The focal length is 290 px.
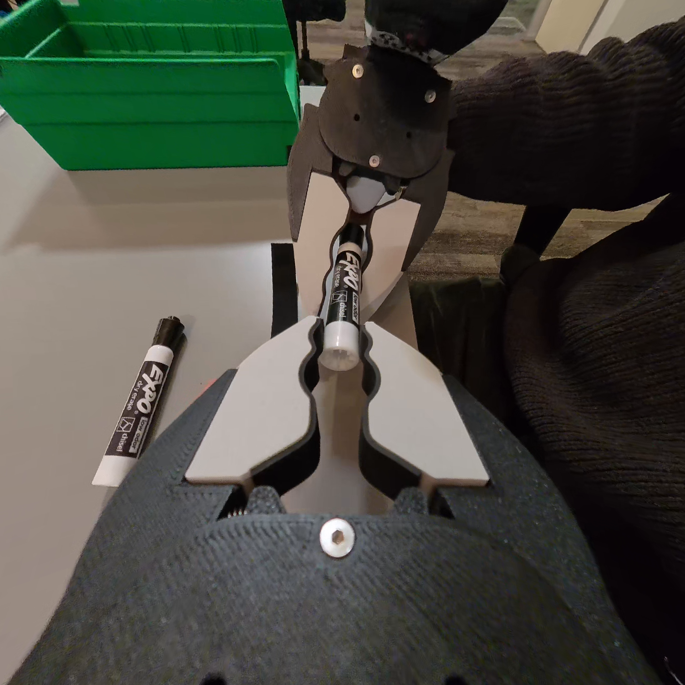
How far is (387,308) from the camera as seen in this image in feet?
0.84

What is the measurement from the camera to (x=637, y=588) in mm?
176

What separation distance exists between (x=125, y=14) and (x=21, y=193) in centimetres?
26.8

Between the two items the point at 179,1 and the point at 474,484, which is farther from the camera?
the point at 179,1

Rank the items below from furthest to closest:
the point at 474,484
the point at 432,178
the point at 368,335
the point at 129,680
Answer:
the point at 432,178 > the point at 368,335 > the point at 474,484 > the point at 129,680

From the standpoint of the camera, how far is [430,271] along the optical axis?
124.5 centimetres

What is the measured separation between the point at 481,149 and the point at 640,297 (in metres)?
0.17

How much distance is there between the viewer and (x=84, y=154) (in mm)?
326

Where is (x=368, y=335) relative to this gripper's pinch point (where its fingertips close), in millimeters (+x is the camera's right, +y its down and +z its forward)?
(12, 6, -30)

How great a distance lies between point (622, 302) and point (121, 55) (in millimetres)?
651

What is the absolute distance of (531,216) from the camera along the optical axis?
37.0 centimetres

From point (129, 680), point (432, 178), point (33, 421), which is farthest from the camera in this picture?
point (33, 421)

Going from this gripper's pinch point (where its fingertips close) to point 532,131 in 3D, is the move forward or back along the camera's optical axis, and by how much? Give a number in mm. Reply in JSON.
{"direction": "forward", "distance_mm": 92}

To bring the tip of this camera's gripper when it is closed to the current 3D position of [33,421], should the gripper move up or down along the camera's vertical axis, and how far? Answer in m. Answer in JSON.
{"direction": "down", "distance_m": 0.064}

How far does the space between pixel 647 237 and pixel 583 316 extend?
0.321ft

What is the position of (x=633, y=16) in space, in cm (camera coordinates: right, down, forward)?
(183.6, -205.7, 181.6)

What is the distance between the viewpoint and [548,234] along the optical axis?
1.260ft

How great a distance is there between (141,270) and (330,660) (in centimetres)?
31.8

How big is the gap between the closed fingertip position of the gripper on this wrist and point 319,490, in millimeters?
112

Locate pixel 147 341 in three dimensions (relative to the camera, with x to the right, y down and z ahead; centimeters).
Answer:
(-15.8, 0.0, 23.3)

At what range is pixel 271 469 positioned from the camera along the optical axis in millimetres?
66

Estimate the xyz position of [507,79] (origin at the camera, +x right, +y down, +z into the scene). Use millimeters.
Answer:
(129, -206, 225)

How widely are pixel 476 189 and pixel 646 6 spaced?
2.99 m

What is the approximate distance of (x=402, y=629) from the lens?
41 millimetres

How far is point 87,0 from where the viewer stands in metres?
0.35

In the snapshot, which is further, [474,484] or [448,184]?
[448,184]
